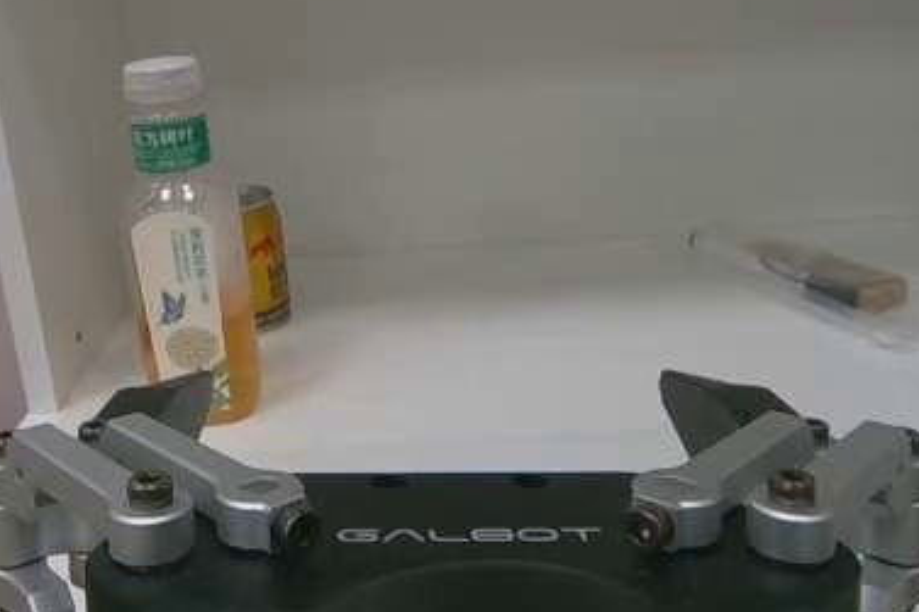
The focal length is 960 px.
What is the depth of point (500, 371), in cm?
57.5
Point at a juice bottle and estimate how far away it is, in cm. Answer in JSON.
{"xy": [181, 215], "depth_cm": 50.4}
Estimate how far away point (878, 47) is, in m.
0.73
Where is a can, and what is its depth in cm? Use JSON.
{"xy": [264, 223], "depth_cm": 63.4}
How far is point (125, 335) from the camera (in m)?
0.67
